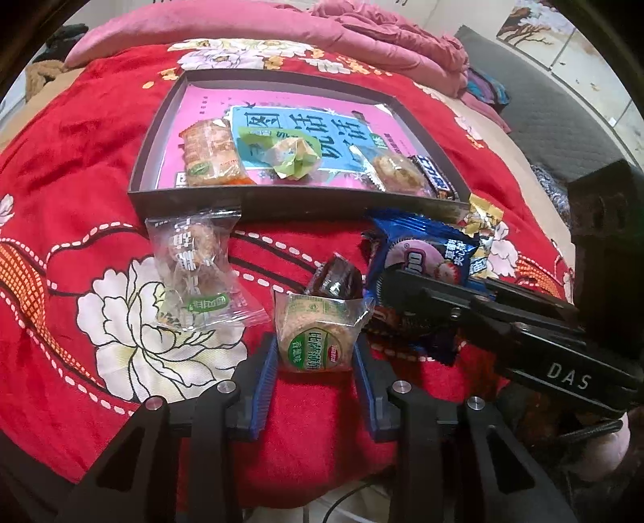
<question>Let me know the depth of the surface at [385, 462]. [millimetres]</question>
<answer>117 mm</answer>
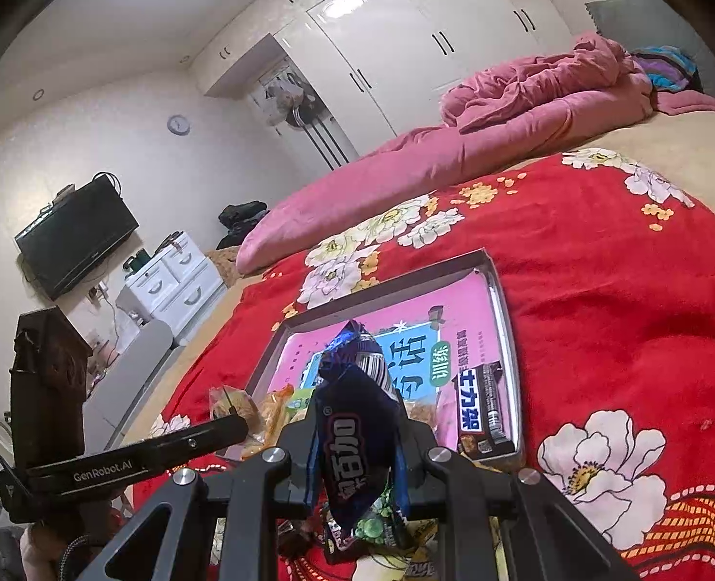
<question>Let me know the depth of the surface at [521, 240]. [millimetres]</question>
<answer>302 mm</answer>
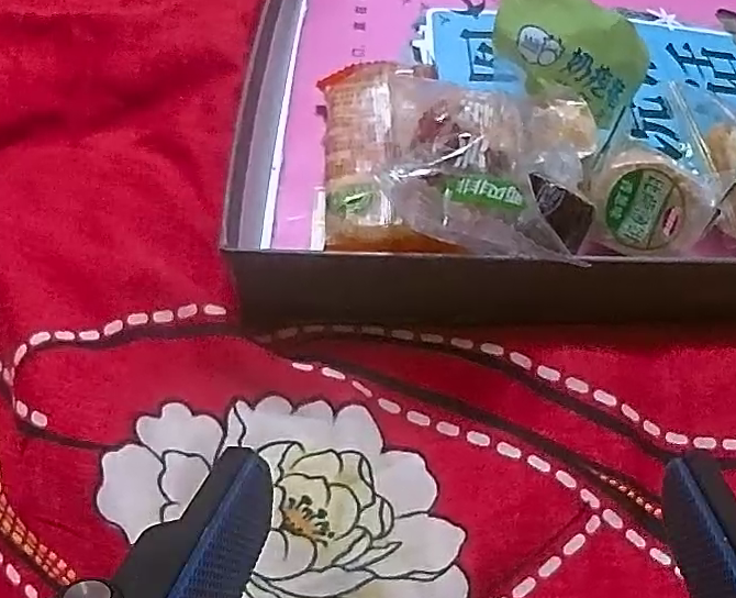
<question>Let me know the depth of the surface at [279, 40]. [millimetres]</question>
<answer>268 mm</answer>
